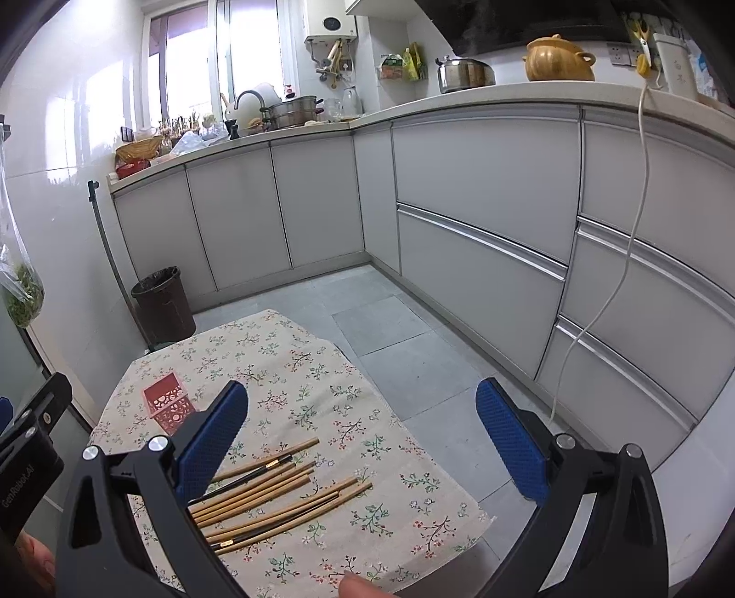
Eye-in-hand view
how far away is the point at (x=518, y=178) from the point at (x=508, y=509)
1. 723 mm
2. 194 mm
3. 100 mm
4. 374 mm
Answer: 1
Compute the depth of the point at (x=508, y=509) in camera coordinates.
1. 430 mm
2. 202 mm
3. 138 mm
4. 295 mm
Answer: 1
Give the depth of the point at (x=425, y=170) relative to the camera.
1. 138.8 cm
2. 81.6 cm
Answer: 2
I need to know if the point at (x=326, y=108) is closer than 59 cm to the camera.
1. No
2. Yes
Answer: 1
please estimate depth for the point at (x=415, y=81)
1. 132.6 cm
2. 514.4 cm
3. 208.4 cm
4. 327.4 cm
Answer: 1
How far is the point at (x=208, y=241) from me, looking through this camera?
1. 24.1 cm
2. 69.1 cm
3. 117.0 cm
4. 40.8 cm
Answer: 3
